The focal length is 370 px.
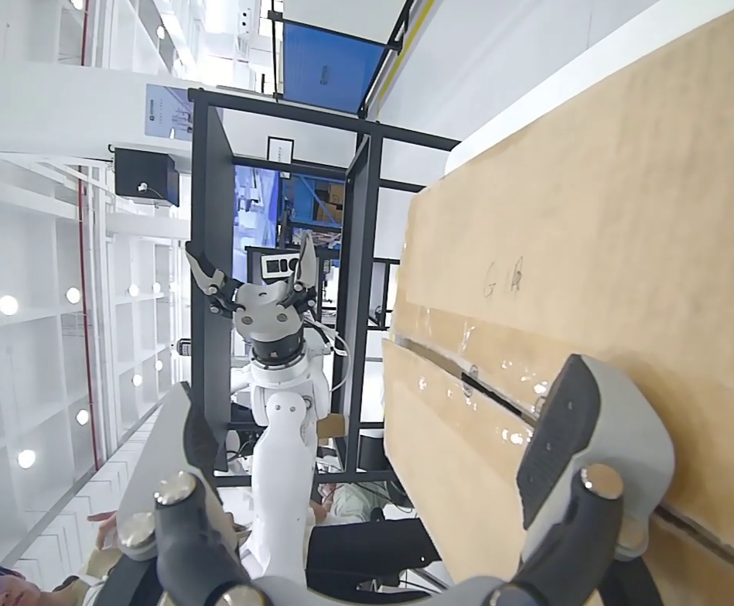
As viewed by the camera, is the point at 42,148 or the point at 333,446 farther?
the point at 42,148

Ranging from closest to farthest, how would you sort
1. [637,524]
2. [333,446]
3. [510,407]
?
[637,524] → [510,407] → [333,446]

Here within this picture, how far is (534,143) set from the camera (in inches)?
5.94

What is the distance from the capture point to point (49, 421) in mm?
4040

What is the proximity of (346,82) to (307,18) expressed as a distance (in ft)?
2.326

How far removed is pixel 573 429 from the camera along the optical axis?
7.8 cm

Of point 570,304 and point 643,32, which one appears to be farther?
point 643,32

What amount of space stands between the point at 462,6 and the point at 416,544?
254.0 cm

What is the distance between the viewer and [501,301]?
0.167m

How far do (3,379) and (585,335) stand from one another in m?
4.944

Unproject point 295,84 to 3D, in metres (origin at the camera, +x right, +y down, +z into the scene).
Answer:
(-0.624, -1.878, 3.413)

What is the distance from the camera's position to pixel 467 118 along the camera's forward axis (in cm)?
192.3

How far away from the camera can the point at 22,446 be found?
3688 millimetres

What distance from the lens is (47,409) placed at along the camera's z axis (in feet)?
13.208

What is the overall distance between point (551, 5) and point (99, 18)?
453.6 centimetres

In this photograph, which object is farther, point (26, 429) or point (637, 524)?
point (26, 429)

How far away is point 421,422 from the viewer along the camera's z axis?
254mm

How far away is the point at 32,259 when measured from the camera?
3.925 metres

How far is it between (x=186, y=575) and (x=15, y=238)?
196.62 inches

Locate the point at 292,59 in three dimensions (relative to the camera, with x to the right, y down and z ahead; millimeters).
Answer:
(-583, -1899, 3083)

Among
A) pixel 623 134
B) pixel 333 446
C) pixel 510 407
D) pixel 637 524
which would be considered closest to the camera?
pixel 637 524

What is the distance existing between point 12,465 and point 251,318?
478.8 cm

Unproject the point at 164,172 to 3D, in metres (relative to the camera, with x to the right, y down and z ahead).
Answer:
(-1.735, -1.098, 3.400)
